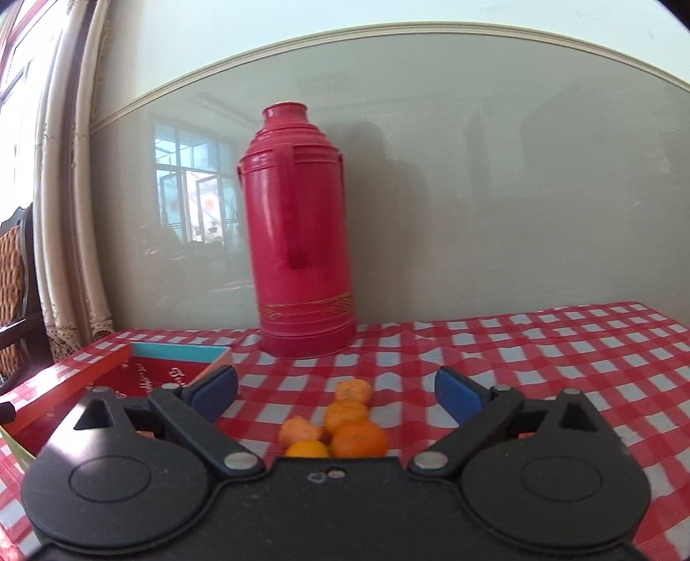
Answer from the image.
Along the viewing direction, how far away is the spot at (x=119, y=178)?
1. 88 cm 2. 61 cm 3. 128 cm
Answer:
2
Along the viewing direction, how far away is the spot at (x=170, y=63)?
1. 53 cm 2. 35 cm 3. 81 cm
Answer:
1
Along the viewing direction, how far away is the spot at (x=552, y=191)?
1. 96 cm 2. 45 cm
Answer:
2
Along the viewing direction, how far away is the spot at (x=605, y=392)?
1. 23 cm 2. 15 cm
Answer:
1
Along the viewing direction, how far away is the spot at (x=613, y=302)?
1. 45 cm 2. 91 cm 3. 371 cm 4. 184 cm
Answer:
1
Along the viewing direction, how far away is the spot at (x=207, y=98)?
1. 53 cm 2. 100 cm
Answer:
1
